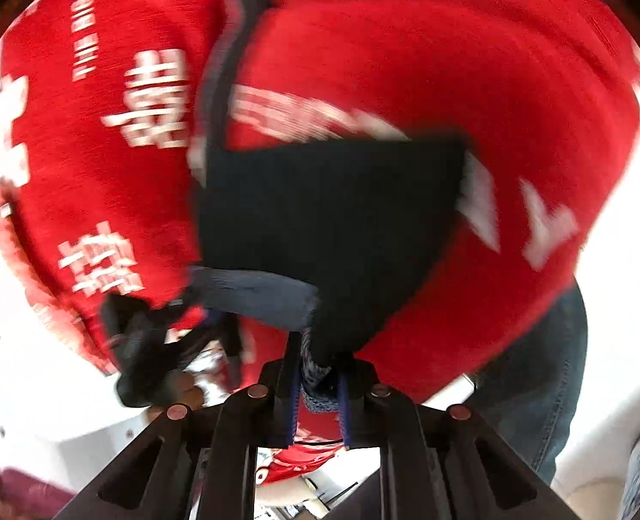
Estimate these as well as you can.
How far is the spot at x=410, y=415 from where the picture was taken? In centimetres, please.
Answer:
Approximately 6.5 cm.
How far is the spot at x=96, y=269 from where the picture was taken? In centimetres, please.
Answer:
Approximately 54.3 cm.
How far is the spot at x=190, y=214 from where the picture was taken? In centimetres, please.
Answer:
Approximately 50.1 cm.
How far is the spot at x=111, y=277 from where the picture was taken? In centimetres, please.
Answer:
Approximately 57.4 cm.
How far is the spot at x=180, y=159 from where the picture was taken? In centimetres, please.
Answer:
Approximately 41.6 cm.
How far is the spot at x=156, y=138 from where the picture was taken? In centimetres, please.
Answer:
Approximately 37.3 cm.
